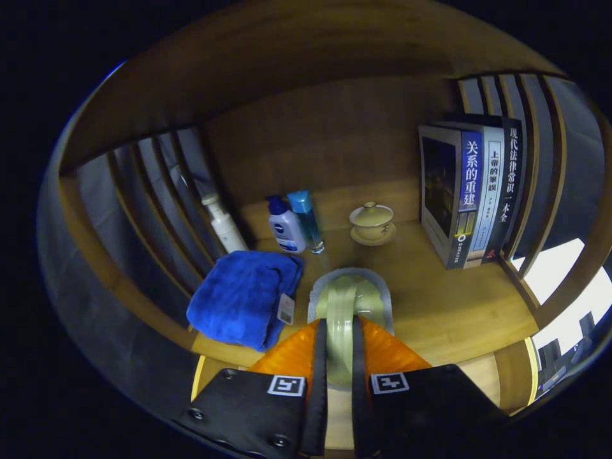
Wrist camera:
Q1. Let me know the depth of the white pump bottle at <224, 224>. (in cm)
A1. 42.2 centimeters.

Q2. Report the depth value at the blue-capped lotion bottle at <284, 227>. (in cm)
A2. 42.4 centimeters.

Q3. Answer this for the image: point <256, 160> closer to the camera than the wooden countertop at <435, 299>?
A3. No.

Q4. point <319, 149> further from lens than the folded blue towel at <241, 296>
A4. Yes.

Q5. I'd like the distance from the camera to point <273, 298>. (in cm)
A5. 27.9 centimeters.

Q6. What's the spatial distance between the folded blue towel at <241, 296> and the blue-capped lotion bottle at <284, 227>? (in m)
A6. 0.186 meters.

